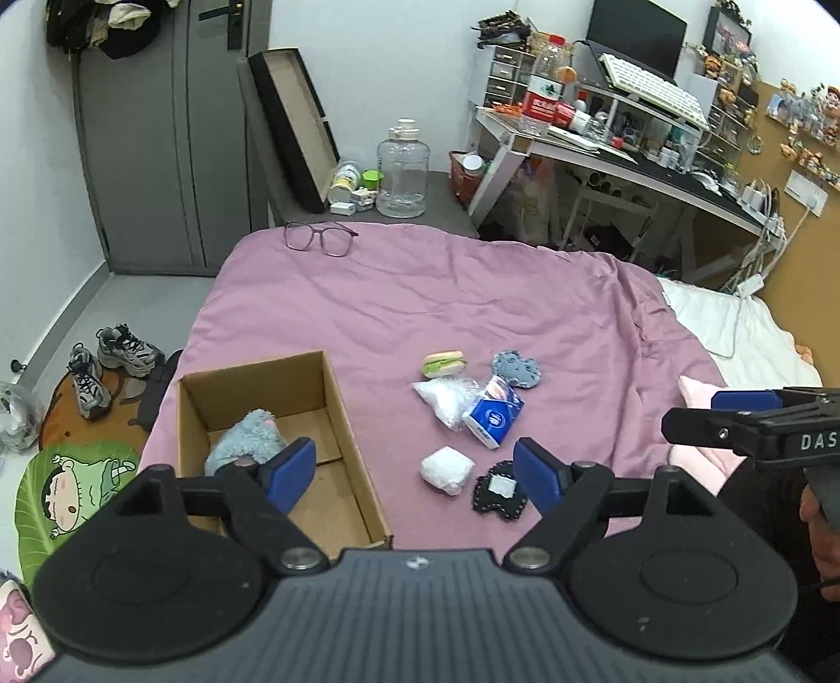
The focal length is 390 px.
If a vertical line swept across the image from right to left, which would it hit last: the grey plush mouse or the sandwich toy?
The grey plush mouse.
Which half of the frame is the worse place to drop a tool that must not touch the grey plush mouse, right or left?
Left.
